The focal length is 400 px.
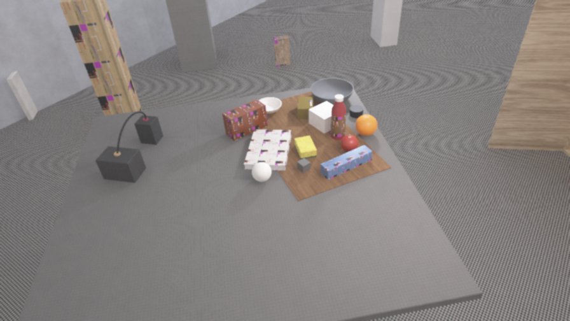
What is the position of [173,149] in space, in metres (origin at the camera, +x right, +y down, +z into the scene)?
(-0.425, -0.042, 1.520)

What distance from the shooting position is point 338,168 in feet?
4.358

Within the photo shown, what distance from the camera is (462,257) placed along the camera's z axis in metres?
1.934

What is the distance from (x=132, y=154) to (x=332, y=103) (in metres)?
0.799

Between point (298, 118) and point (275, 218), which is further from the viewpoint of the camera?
point (298, 118)

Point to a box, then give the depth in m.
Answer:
(346, 162), 1.339 m

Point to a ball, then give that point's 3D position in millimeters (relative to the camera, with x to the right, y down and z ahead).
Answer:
(261, 172), at (-76, 38, 1307)

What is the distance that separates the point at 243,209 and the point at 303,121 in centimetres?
52.1

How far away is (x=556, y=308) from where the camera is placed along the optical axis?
1.708 meters

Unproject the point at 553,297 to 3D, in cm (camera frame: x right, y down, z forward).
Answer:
(117.5, 59.9, 174.7)

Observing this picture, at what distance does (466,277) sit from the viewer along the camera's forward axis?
102.3 cm

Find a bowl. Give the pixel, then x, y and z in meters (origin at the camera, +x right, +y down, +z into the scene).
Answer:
(271, 104), at (-0.059, -0.239, 1.715)

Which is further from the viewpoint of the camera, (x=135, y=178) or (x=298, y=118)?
(x=298, y=118)

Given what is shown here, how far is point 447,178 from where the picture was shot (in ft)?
7.774

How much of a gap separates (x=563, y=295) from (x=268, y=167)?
146.1cm

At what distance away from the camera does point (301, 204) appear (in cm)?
125.6

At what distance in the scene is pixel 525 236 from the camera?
201.0cm

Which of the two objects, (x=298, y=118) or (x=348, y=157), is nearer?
(x=348, y=157)

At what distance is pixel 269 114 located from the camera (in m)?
1.669

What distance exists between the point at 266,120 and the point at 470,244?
4.004ft
